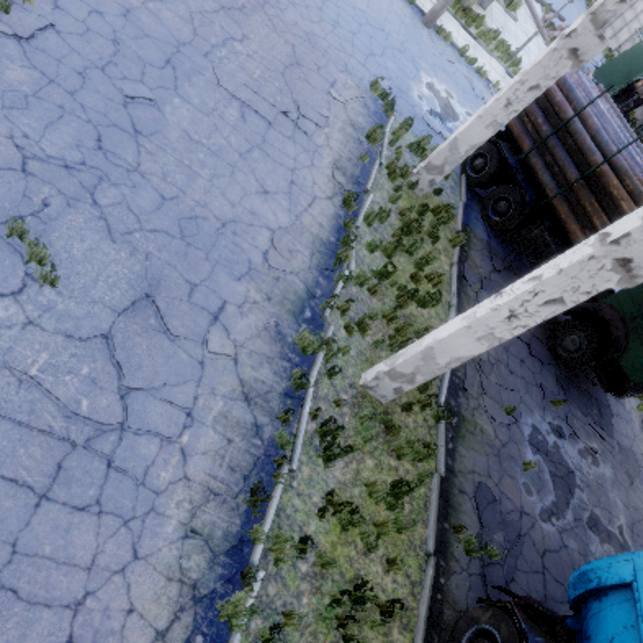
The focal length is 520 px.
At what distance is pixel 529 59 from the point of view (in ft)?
99.3

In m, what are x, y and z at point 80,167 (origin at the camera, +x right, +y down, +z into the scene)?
(-3.68, -2.32, 7.85)

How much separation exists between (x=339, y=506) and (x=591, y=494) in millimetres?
7866

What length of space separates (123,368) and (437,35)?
20870 mm

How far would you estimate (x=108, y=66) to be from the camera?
933 centimetres

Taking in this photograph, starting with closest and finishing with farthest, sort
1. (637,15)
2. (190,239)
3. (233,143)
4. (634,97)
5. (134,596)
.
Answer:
(134,596), (190,239), (233,143), (634,97), (637,15)

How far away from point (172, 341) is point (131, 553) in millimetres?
2942

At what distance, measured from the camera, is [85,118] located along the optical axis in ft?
27.5

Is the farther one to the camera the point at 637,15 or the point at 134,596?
the point at 637,15

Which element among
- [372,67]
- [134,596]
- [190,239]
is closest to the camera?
[134,596]

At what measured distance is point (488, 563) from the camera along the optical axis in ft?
30.2

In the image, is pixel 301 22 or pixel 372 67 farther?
pixel 372 67

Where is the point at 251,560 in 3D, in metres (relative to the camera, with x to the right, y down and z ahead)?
(-0.91, 3.06, 6.41)

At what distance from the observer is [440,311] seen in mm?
12358

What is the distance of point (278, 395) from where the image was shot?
8129 mm

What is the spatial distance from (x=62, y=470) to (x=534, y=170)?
45.6 ft

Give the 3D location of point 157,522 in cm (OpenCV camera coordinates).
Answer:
(-198, 243, 597)

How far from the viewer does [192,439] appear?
6.80 m

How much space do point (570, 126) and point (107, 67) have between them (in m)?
11.2

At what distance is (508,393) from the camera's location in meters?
12.5

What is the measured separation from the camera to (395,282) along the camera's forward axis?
11.5 m

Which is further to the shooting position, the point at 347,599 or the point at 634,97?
the point at 634,97

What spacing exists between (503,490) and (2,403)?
912 cm
